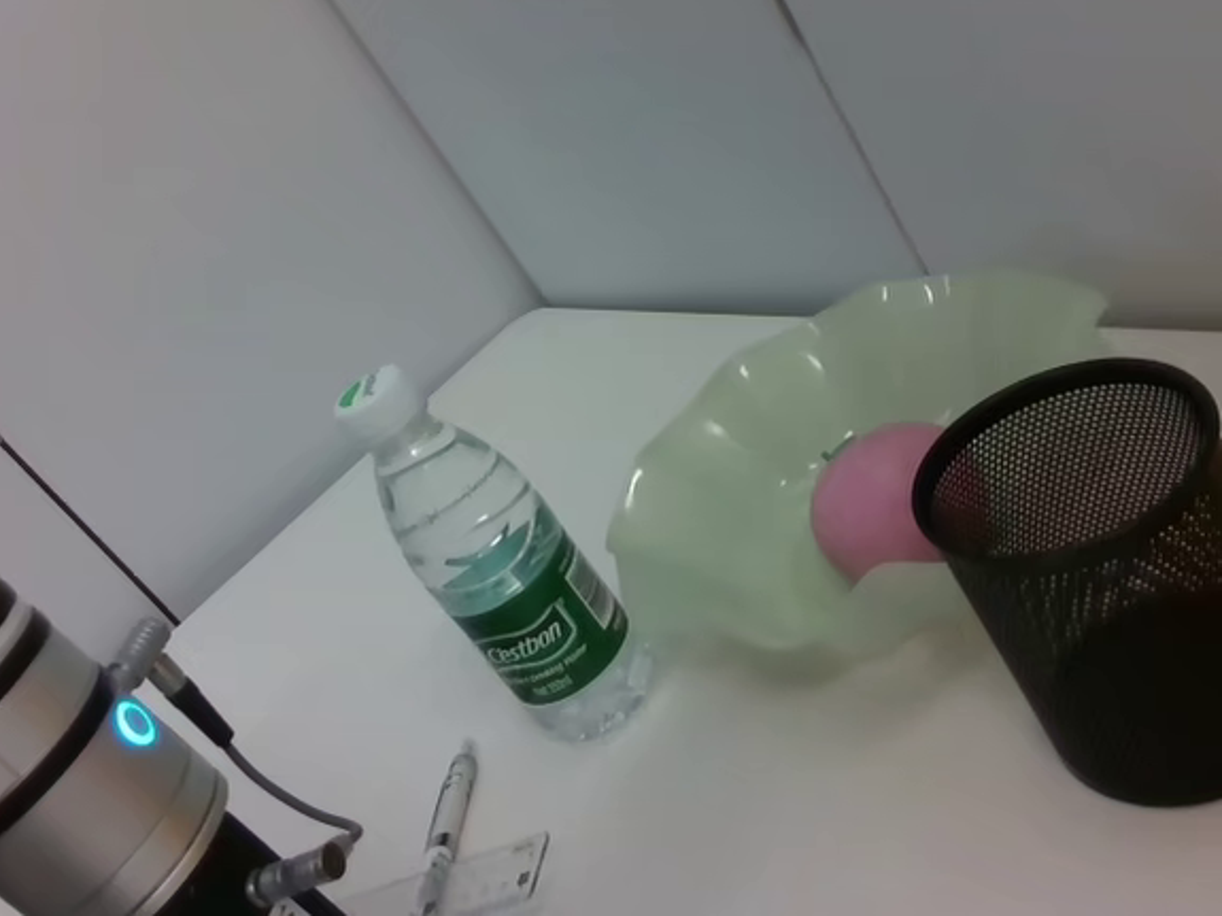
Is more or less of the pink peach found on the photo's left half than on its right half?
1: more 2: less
2
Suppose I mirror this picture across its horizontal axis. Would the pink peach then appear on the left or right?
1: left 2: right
2
